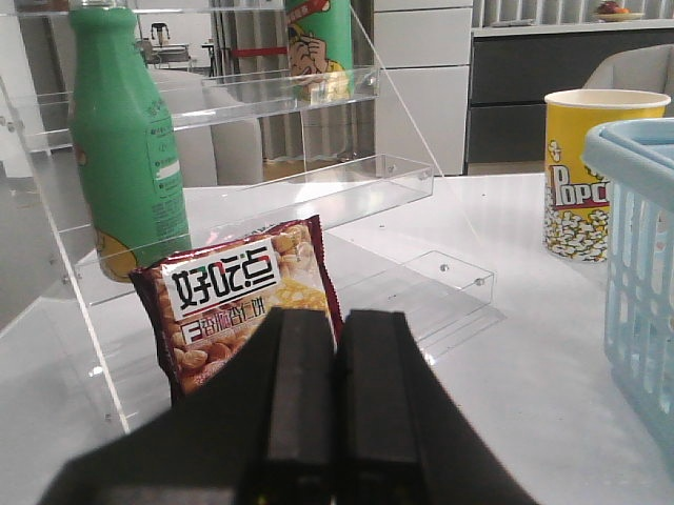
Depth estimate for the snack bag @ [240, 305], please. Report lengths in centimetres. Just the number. 35.6
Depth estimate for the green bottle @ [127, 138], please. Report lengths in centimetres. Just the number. 33.2
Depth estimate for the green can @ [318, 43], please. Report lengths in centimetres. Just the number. 49.5
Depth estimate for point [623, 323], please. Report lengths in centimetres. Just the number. 36.7
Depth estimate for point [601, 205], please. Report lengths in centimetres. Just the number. 55.2
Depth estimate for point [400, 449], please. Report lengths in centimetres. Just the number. 7.1
